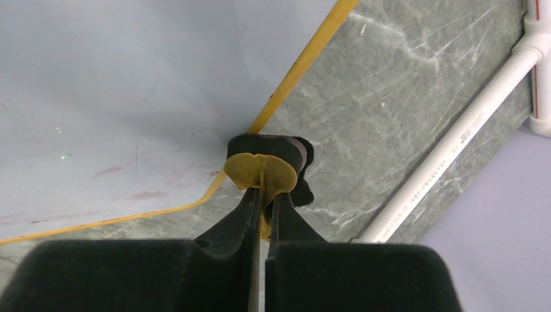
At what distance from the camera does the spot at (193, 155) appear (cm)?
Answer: Its depth is about 17.8 centimeters.
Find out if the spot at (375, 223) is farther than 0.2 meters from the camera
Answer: Yep.
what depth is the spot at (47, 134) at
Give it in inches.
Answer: The depth is 5.6 inches.
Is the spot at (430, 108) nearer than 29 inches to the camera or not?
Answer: Yep.
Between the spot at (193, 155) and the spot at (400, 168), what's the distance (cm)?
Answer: Close to 25.0 centimeters.
